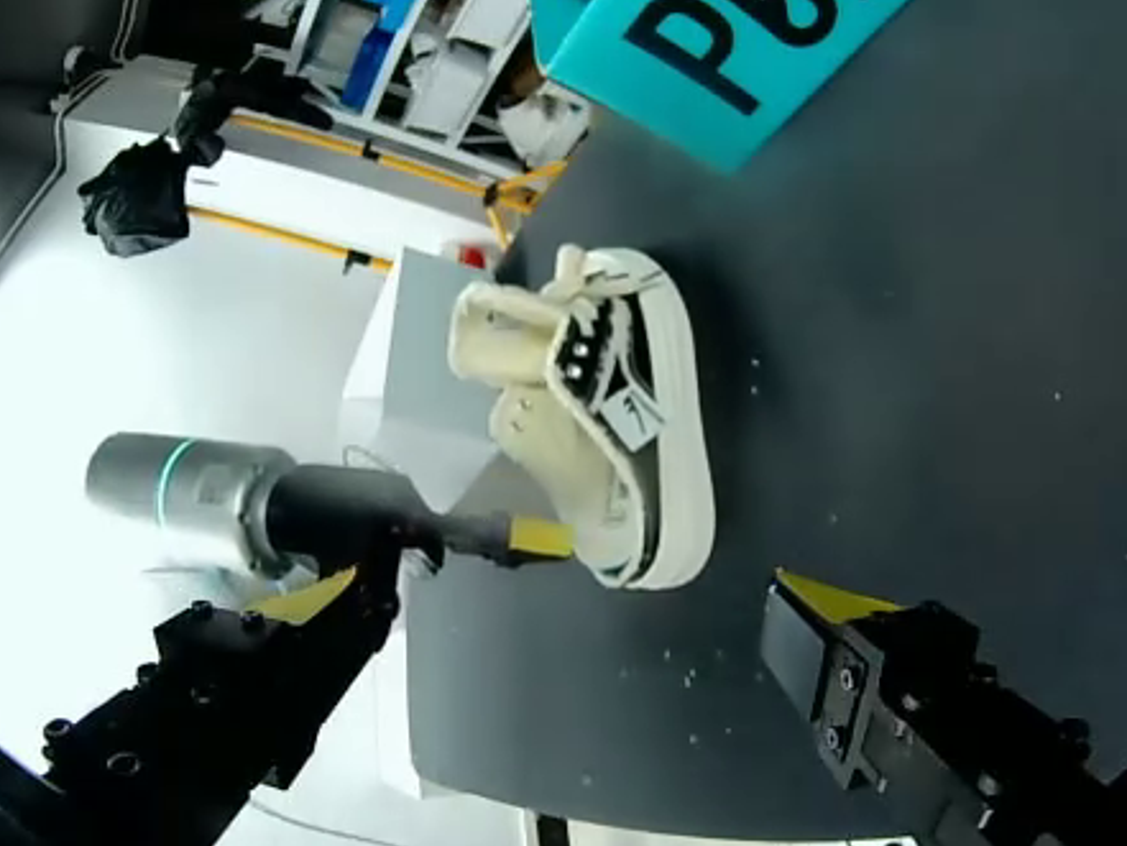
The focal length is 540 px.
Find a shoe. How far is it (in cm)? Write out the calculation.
Location: (586, 361)
Endpoints: (542, 293), (705, 562)
Apparent size = √((705 - 542)² + (562 - 293)²) = 315 px
True size ≈ 18.9 cm
Distance from the camera = focal length × true size / apparent size = 540 × 18.9 / 315 = 32.4 cm
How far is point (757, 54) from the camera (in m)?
0.271
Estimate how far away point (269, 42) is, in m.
2.180
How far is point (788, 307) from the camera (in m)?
0.290
